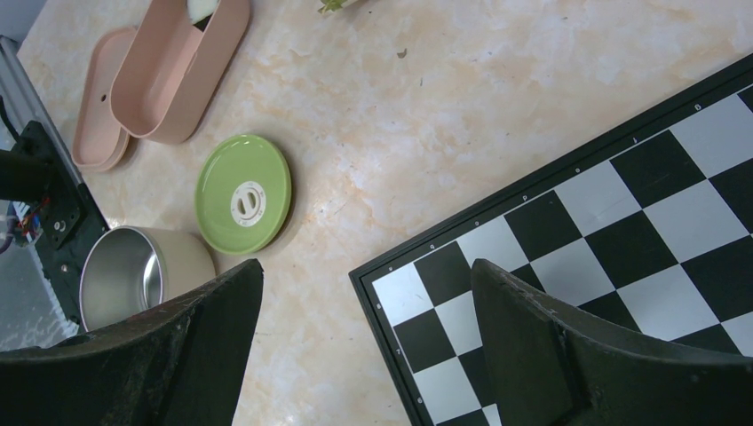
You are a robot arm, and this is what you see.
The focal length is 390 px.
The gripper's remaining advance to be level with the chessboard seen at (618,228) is 0.061 m.
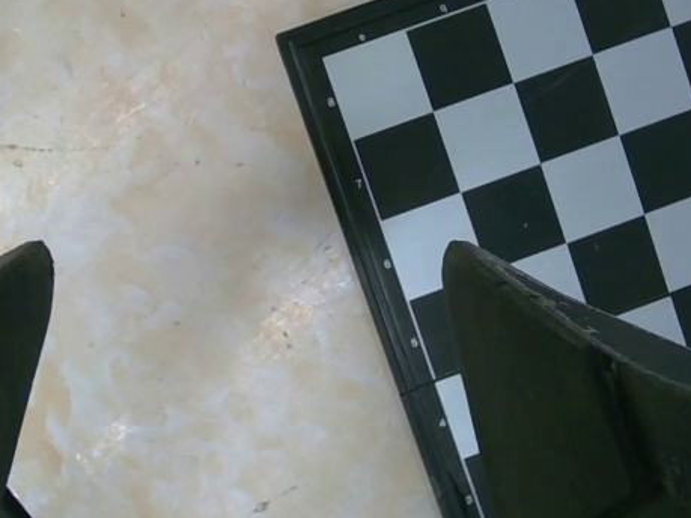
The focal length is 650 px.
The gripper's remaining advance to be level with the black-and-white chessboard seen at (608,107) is 0.112 m.
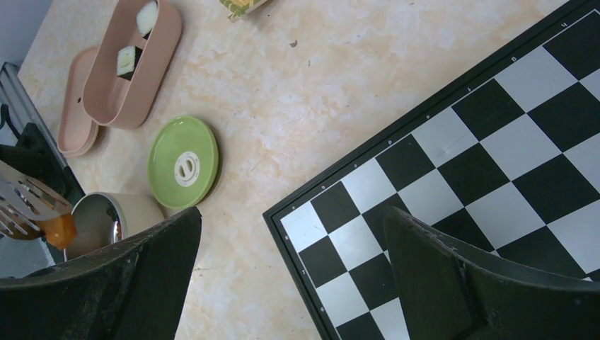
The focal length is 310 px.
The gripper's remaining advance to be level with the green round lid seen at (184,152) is 0.183 m.
